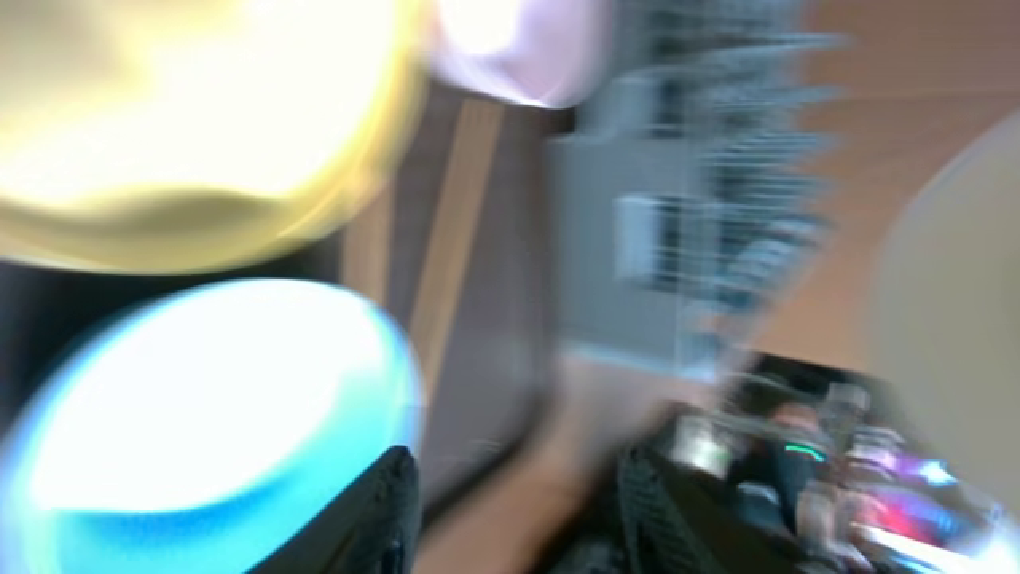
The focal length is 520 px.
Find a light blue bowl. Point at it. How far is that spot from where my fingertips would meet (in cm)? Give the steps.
Where the fingertips would meet: pixel (508, 471), depth: about 9.5 cm
Light blue bowl: pixel (193, 416), depth: about 19.0 cm
Forward = object depth - fingertip depth = 19.0 - 9.5 = 9.5 cm
Right of the fingertips: about -11.8 cm
Down from the fingertips: about 1.4 cm
Total distance = sqrt(forward^2 + right^2 + down^2) = sqrt(9.5^2 + (-11.8)^2 + 1.4^2) = 15.2 cm
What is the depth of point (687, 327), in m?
0.336
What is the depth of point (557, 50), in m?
0.269
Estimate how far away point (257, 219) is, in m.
0.191
